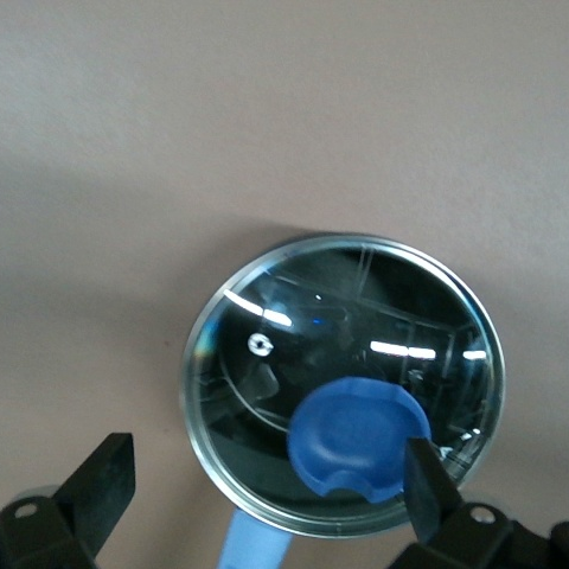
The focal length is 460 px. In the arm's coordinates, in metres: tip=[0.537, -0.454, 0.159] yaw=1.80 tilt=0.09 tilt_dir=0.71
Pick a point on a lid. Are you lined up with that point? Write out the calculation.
Lid: at (272, 356)
Spot straight below the gripper: (273, 370)
Error right in the image: about 0.000 m
Error up in the image: about 0.008 m
Image right, in the arm's axes = (cos(yaw), sin(yaw)) = (cos(1.80), sin(1.80)) = (-0.227, 0.974)
Image up, in the arm's axes = (-sin(yaw), cos(yaw)) = (-0.974, -0.227)
Move = error right * image right + error up * image up = 0.000 * (-0.227, 0.974) + 0.008 * (-0.974, -0.227) = (-0.008, -0.002) m
Goal = tip + move = (0.537, -0.454) + (-0.008, -0.002) = (0.529, -0.456) m
Distance to move = sqrt((-0.008)^2 + (-0.002)^2) = 0.008 m
Lined up (within 0.02 m)? 0.008 < 0.02, so yes
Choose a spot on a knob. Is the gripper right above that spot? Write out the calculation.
Knob: at (355, 433)
Spot straight below the gripper: (273, 370)
Error right in the image: about 0.036 m
Error up in the image: about -0.004 m
Image right, in the arm's axes = (cos(yaw), sin(yaw)) = (cos(1.80), sin(1.80)) = (-0.227, 0.974)
Image up, in the arm's axes = (-sin(yaw), cos(yaw)) = (-0.974, -0.227)
Move = error right * image right + error up * image up = 0.036 * (-0.227, 0.974) + (-0.004) * (-0.974, -0.227) = (-0.004, 0.036) m
Goal = tip + move = (0.537, -0.454) + (-0.004, 0.036) = (0.533, -0.418) m
Distance to move = sqrt((-0.004)^2 + 0.036^2) = 0.036 m
Lined up (within 0.02 m)? 0.036 >= 0.02, so no
